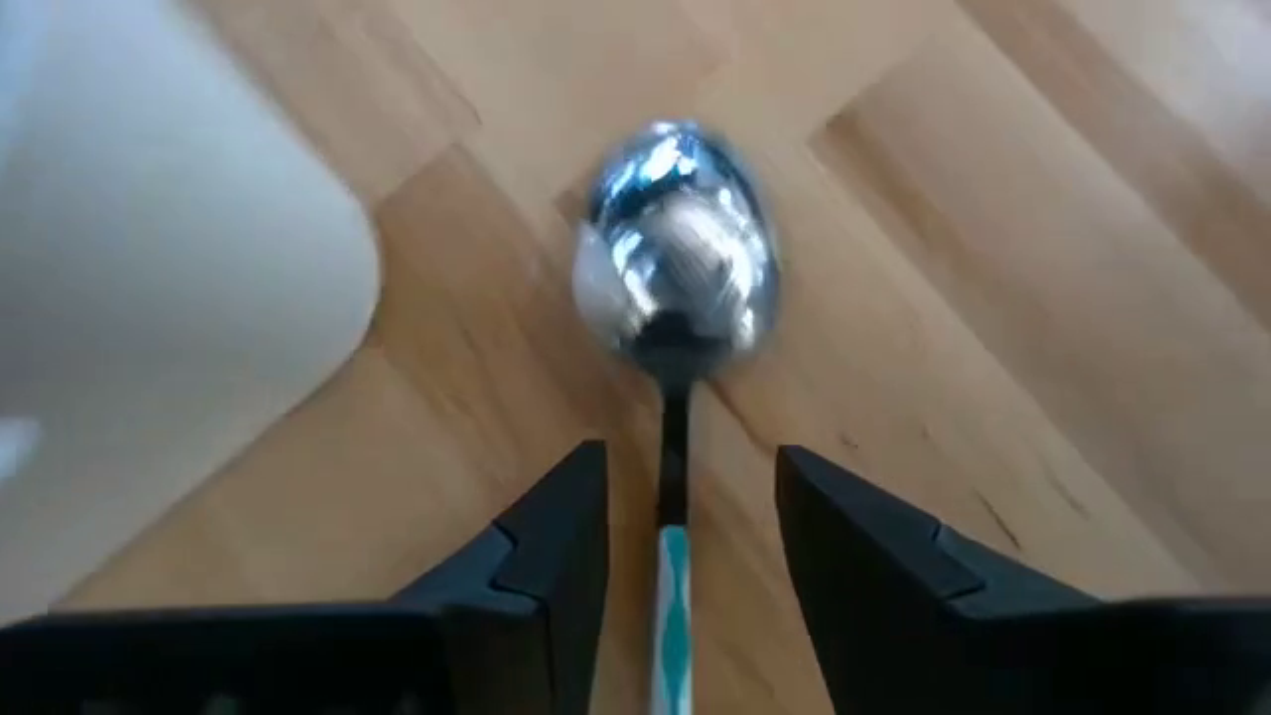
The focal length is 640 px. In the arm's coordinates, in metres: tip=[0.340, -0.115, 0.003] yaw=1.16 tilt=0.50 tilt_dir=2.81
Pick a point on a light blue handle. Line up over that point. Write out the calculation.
Light blue handle: at (672, 634)
Going straight down, the gripper lands at: (707, 464)
Offset right in the picture: about -0.007 m
Offset up in the picture: about -0.029 m
Picture right, in the arm's axes = (cos(yaw), sin(yaw)) = (cos(1.16), sin(1.16)) = (0.399, 0.917)
Picture up, in the arm's axes = (-sin(yaw), cos(yaw)) = (-0.917, 0.399)
Move = offset right * picture right + offset up * picture up = -0.007 * (0.399, 0.917) + (-0.029) * (-0.917, 0.399) = (0.024, -0.018) m
New position = tip + move = (0.340, -0.115) + (0.024, -0.018) = (0.364, -0.133) m
Distance to move = sqrt(0.024^2 + (-0.018)^2) = 0.030 m
Lined up before the move (within 0.02 m)? 0.030 >= 0.02, so no
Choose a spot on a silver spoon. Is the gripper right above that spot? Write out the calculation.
Silver spoon: at (678, 277)
Going straight down, the gripper lands at: (707, 464)
Offset right in the picture: about -0.005 m
Offset up in the picture: about 0.033 m
Picture right, in the arm's axes = (cos(yaw), sin(yaw)) = (cos(1.16), sin(1.16)) = (0.399, 0.917)
Picture up, in the arm's axes = (-sin(yaw), cos(yaw)) = (-0.917, 0.399)
Move = offset right * picture right + offset up * picture up = -0.005 * (0.399, 0.917) + 0.033 * (-0.917, 0.399) = (-0.032, 0.009) m
New position = tip + move = (0.340, -0.115) + (-0.032, 0.009) = (0.308, -0.106) m
Distance to move = sqrt((-0.032)^2 + 0.009^2) = 0.033 m
Lined up (within 0.02 m)? 0.033 >= 0.02, so no
